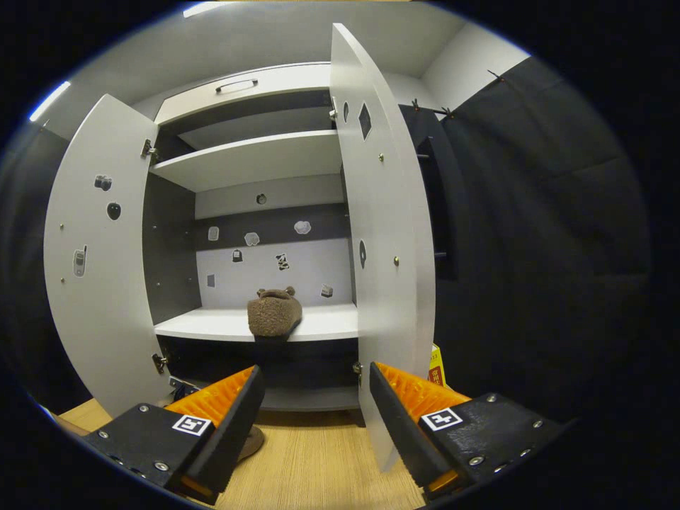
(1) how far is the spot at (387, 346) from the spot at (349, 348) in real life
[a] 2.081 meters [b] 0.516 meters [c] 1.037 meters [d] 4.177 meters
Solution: b
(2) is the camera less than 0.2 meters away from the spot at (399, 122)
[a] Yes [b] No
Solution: a
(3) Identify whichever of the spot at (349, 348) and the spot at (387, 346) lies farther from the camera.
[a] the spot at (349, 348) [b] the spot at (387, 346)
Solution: a
